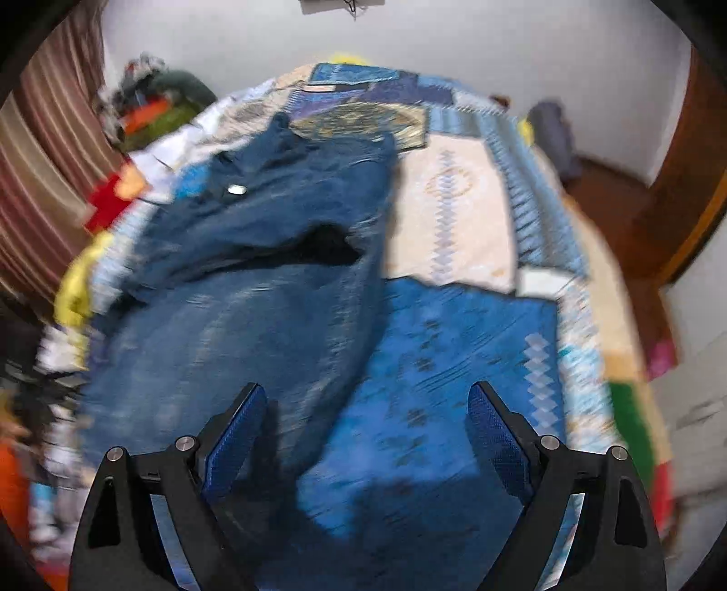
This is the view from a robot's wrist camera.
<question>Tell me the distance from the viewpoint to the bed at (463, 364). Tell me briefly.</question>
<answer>The camera sees the bed at (463, 364) at a depth of 6.7 inches.</answer>
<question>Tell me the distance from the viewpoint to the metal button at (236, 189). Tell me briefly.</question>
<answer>The camera sees the metal button at (236, 189) at a depth of 15.4 inches.</answer>
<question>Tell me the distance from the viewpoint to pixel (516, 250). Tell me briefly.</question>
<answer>The camera sees pixel (516, 250) at a depth of 8.6 inches.</answer>
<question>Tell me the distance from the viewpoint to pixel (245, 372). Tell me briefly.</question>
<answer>The camera sees pixel (245, 372) at a depth of 5.6 inches.</answer>
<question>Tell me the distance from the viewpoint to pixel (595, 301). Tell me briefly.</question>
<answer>The camera sees pixel (595, 301) at a depth of 7.6 inches.</answer>
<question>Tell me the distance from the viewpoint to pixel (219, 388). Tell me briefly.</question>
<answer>The camera sees pixel (219, 388) at a depth of 5.3 inches.</answer>
